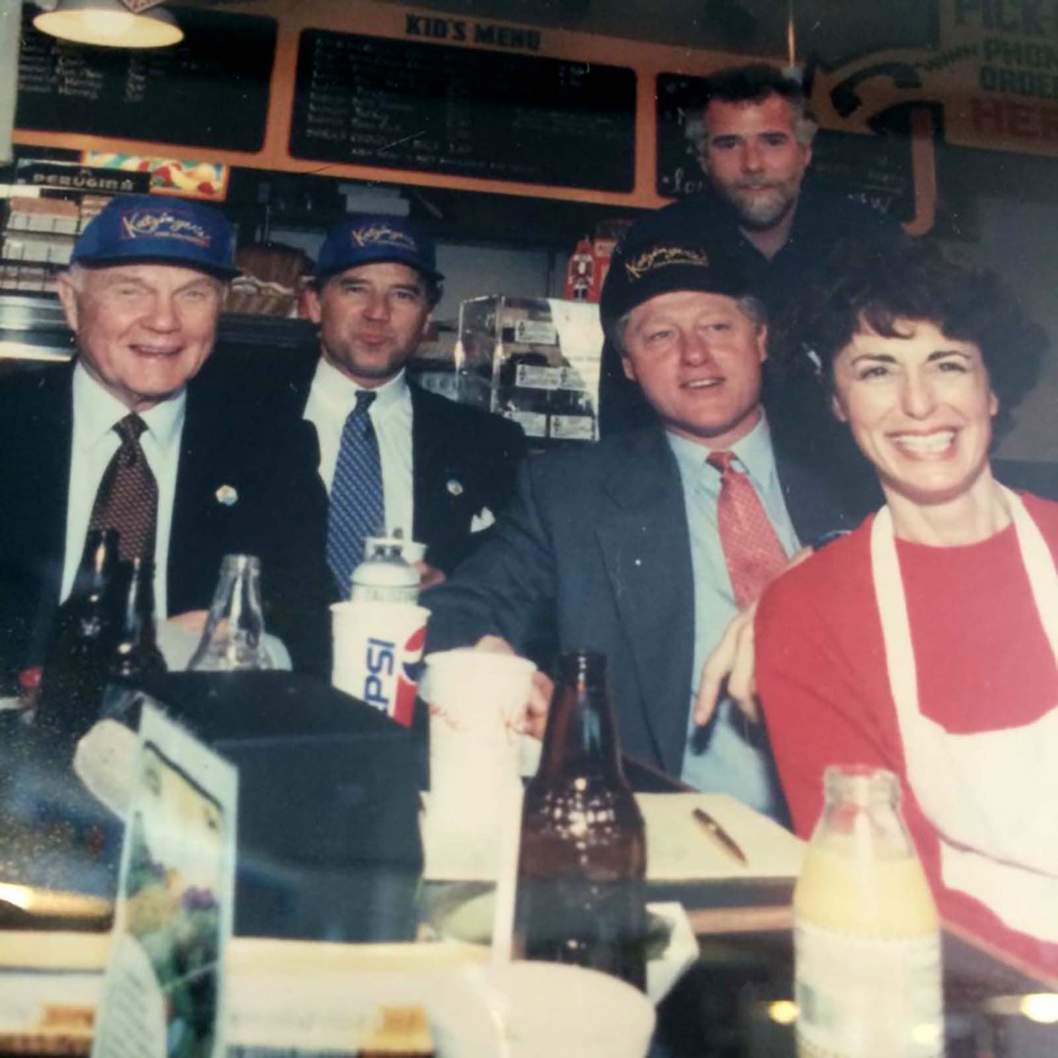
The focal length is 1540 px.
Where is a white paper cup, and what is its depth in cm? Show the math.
Location: (474, 748)
Endpoints: (468, 867), (479, 651)
Apparent size = √((479 - 468)² + (867 - 651)²) = 216 px
Physical size ≈ 18.4 cm
Depth = focal length · physical size / apparent size = 1540 · 18.4 / 216 = 131.2 cm
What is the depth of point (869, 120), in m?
1.924
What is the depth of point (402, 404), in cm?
202.0
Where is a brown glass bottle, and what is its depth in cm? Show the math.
Location: (581, 839)
Endpoints: (578, 652), (587, 966)
Apparent size = √((587 - 578)² + (966 - 652)²) = 314 px
Physical size ≈ 24.7 cm
Depth = focal length · physical size / apparent size = 1540 · 24.7 / 314 = 121.1 cm
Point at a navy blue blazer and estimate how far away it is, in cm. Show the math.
Location: (608, 576)
Endpoints: (428, 643), (834, 493)
Apparent size = √((834 - 428)² + (643 - 493)²) = 433 px
Physical size ≈ 53.3 cm
Depth = focal length · physical size / apparent size = 1540 · 53.3 / 433 = 189.6 cm
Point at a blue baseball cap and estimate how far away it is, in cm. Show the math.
Location: (158, 235)
Endpoints: (84, 231), (234, 239)
Apparent size = √((234 - 84)² + (239 - 231)²) = 150 px
Physical size ≈ 17.8 cm
Depth = focal length · physical size / apparent size = 1540 · 17.8 / 150 = 182.7 cm
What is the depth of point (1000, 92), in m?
1.892
